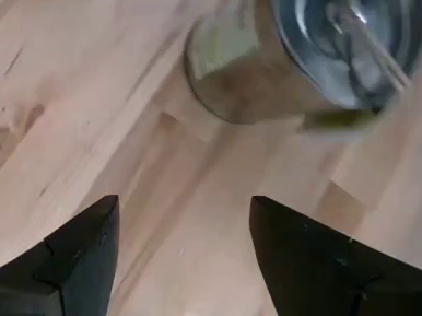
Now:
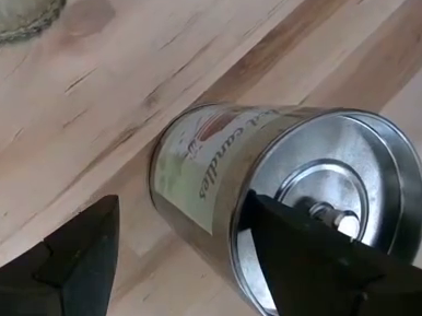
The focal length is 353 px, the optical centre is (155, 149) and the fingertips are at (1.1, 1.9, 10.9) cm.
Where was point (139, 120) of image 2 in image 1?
[176, 26]
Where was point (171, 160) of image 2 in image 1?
[205, 36]
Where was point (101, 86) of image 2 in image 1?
[139, 3]
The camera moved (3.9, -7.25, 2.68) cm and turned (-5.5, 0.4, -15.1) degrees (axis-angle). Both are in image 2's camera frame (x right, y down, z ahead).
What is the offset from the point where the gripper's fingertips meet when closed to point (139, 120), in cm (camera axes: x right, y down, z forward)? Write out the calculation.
In image 1: (176, 26)
Lens distortion: small
Without the rotation = (176, 26) rotated by (5.5, -0.4, 15.1) degrees = (211, -3)
Disparity in y = -3 − 120 = -123 px
Pixels from centre = -3 − 149 = -152 px
Depth = (focal length × move down − pixels from centre × move ahead) / disparity = (353 × (-7.25) − (-152) × 2.68) / (-123) = (-2559.25 − (-407.36)) / (-123) = -2151.89 / (-123) = 17.5 cm
Right of the camera = (x − centre x) × depth / focal length = (139 − 155) × 17.5 / 353 = -0.8 cm
Down from the camera = (y − centre y) × depth / focal length = (120 − 149) × 17.5 / 353 = -1.4 cm
Offset = (right, down, depth) − fingertips = (-0.8, -1.4, 17.5) − (1.1, 1.9, 10.9) = (-1.9, -3.3, 6.6) cm
Between the fingers? no
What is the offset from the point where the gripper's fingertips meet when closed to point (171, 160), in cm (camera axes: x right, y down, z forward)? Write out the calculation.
In image 1: (205, 36)
Lens distortion: small
Without the rotation = (205, 36) rotated by (5.5, -0.4, 15.1) degrees = (237, 15)
Disparity in y = 15 − 160 = -145 px
Pixels from centre = 15 − 149 = -134 px
Depth = (focal length × move down − pixels from centre × move ahead) / disparity = (353 × (-7.25) − (-134) × 2.68) / (-145) = (-2559.25 − (-359.12)) / (-145) = -2200.13 / (-145) = 15.2 cm
Right of the camera = (x − centre x) × depth / focal length = (171 − 155) × 15.2 / 353 = 0.7 cm
Down from the camera = (y − centre y) × depth / focal length = (160 − 149) × 15.2 / 353 = 0.5 cm
Offset = (right, down, depth) − fingertips = (0.7, 0.5, 15.2) − (1.1, 1.9, 10.9) = (-0.4, -1.4, 4.3) cm
Between the fingers? no
